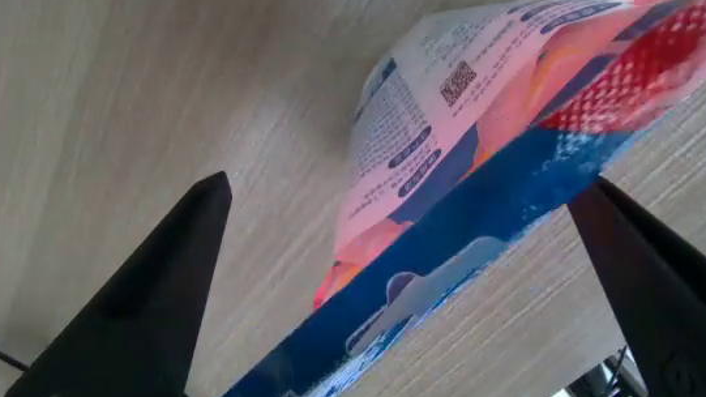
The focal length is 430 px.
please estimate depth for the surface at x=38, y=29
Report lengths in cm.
24.9 centimeters
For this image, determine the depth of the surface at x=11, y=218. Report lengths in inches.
12.1 inches
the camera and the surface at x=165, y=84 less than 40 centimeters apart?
yes
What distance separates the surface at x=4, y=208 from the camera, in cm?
30.5 centimeters
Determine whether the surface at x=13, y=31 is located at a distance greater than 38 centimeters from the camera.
no
